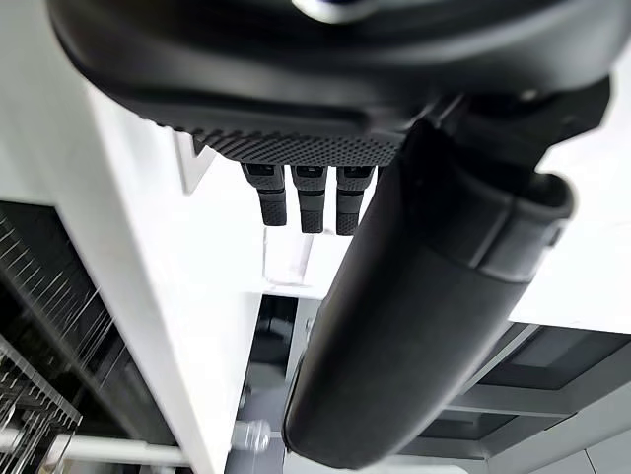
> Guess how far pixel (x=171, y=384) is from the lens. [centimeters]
Depth: 34.7cm.
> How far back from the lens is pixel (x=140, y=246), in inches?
Depth: 8.5in.
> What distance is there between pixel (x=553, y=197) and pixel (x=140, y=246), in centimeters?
Estimated: 24.4cm.
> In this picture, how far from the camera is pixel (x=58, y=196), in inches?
I'd estimate 6.7in.
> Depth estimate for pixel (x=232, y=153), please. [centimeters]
It's 10.4cm away.
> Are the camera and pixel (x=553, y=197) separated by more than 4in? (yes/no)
No.
